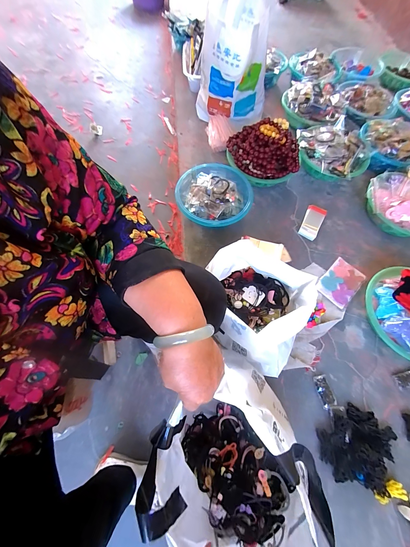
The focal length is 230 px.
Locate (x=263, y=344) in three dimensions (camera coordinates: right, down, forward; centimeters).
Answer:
(11.4, 13.8, 44.6)

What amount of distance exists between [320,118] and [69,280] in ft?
3.25

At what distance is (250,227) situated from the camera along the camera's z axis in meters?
0.70

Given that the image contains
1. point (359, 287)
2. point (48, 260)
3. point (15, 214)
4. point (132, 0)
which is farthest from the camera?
point (132, 0)

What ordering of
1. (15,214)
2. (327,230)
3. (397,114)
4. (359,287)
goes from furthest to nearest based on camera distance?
(397,114), (327,230), (359,287), (15,214)

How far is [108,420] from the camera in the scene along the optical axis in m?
0.65

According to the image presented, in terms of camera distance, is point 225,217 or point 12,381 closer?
point 12,381

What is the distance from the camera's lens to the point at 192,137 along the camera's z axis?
89.6 cm

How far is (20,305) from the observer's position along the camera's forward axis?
0.19 meters

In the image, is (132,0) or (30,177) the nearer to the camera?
(30,177)

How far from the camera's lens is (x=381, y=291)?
22.56 inches

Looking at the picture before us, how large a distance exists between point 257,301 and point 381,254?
47.1cm

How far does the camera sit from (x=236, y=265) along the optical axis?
56.5 centimetres

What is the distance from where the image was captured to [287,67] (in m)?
0.98

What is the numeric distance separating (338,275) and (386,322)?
0.17 m

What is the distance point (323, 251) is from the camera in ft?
2.27

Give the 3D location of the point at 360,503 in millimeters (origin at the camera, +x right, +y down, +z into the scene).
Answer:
(319, 470, 467)

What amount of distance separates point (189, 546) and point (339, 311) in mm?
559

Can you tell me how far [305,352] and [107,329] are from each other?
46.9 cm

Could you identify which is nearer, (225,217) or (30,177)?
(30,177)

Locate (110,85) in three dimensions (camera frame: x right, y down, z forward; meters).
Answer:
(-0.566, -1.126, 1.365)

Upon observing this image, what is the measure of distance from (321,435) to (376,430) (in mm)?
116

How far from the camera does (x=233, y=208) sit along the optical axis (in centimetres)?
68.0
